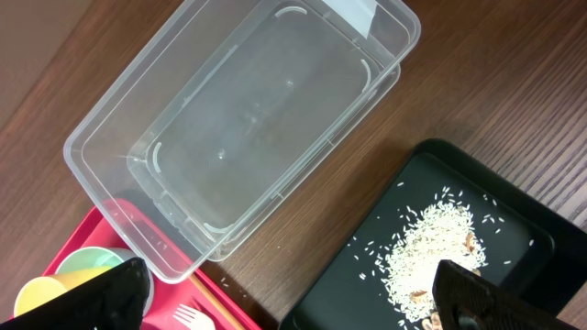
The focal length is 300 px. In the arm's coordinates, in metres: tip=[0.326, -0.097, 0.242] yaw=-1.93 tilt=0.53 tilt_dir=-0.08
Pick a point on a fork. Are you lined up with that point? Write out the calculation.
Fork: at (188, 315)
Going straight down, the gripper lands at: (327, 211)
Gap right in the image ≈ -0.169 m
Gap up in the image ≈ -0.128 m
Image right, in the arm's axes = (cos(yaw), sin(yaw)) = (cos(-1.93), sin(-1.93)) = (-0.352, -0.936)
Image up, in the arm's axes = (-sin(yaw), cos(yaw)) = (0.936, -0.352)
Move = gap right * image right + gap up * image up = -0.169 * (-0.352, -0.936) + (-0.128) * (0.936, -0.352) = (-0.060, 0.203) m
New position = tip + move = (0.326, -0.097) + (-0.060, 0.203) = (0.266, 0.106) m
Length of the move = sqrt((-0.060)^2 + 0.203^2) = 0.212 m
Lined up (within 0.02 m)? 0.212 >= 0.02, so no
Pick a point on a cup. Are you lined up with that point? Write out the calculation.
Cup: at (43, 288)
Going straight down, the gripper lands at: (327, 211)
Gap right in the image ≈ -0.285 m
Gap up in the image ≈ -0.076 m
Image right, in the arm's axes = (cos(yaw), sin(yaw)) = (cos(-1.93), sin(-1.93)) = (-0.352, -0.936)
Image up, in the arm's axes = (-sin(yaw), cos(yaw)) = (0.936, -0.352)
Move = gap right * image right + gap up * image up = -0.285 * (-0.352, -0.936) + (-0.076) * (0.936, -0.352) = (0.029, 0.294) m
New position = tip + move = (0.326, -0.097) + (0.029, 0.294) = (0.355, 0.197) m
Length of the move = sqrt(0.029^2 + 0.294^2) = 0.295 m
Lined up (within 0.02 m)? 0.295 >= 0.02, so no
